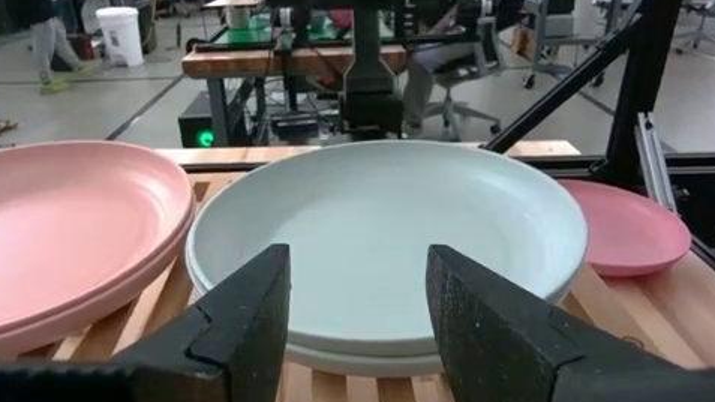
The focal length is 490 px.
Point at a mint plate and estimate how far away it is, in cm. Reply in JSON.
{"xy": [366, 353], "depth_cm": 17.1}
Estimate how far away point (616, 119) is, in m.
0.669
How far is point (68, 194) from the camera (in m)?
0.345
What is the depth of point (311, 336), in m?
0.172
